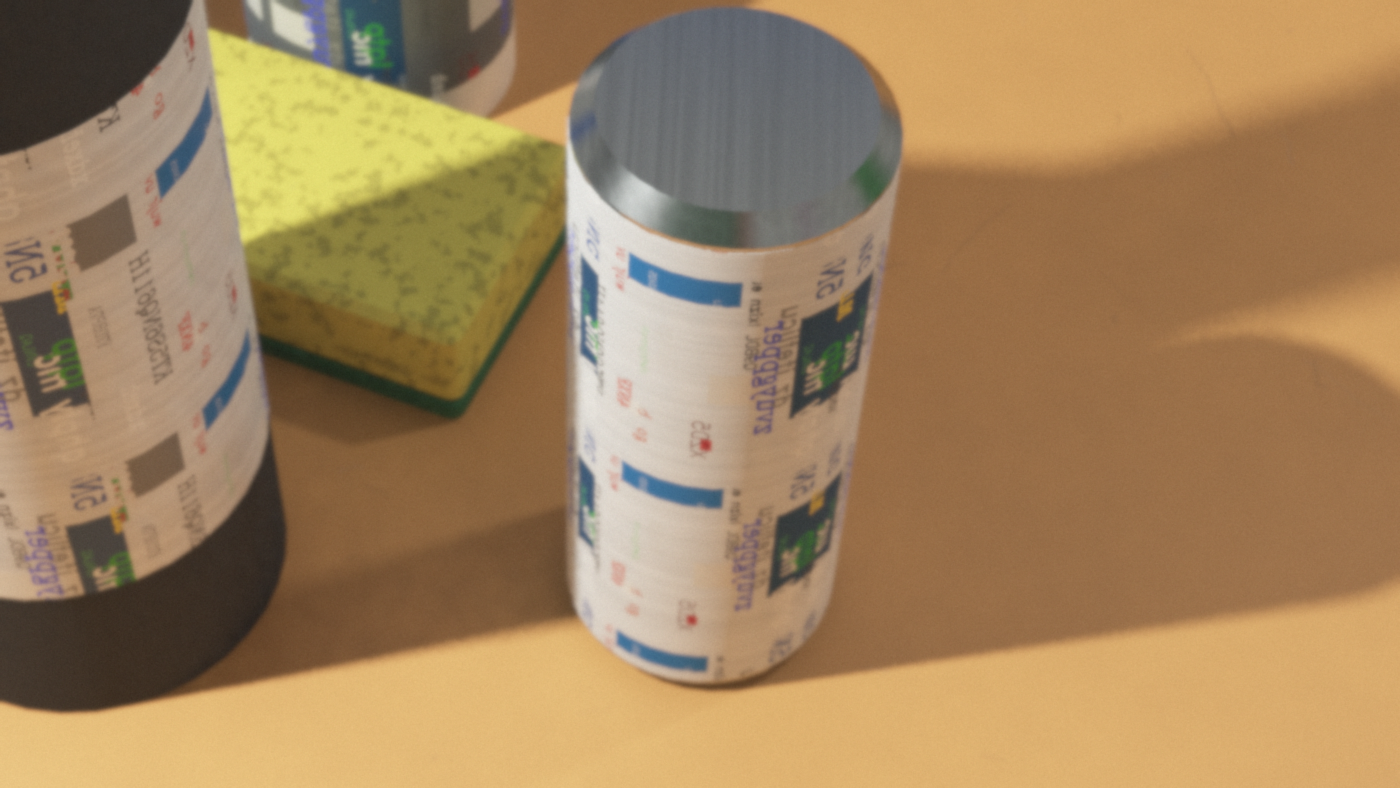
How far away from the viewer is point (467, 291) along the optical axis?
48.3cm

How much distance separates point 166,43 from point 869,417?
20.1cm

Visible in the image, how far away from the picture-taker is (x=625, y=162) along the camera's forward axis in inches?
14.23

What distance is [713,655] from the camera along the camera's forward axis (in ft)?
1.47

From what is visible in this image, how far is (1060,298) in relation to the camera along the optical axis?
52.6cm

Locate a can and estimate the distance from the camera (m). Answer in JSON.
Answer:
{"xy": [719, 331], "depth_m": 0.372}

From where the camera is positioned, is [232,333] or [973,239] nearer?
[232,333]

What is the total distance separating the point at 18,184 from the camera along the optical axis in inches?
13.38

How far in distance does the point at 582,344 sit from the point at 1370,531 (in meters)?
0.19

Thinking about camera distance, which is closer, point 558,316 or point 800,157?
point 800,157

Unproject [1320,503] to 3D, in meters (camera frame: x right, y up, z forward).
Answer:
(0.130, -0.023, 0.494)

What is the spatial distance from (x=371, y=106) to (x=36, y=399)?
15.6cm

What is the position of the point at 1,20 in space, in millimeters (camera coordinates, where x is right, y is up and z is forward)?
(-94, 50, 317)

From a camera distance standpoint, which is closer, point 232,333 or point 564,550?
point 232,333

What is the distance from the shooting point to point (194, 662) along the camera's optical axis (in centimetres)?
45.2

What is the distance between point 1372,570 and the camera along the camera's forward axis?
0.48m

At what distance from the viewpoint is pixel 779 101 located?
1.217ft

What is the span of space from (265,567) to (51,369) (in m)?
0.10
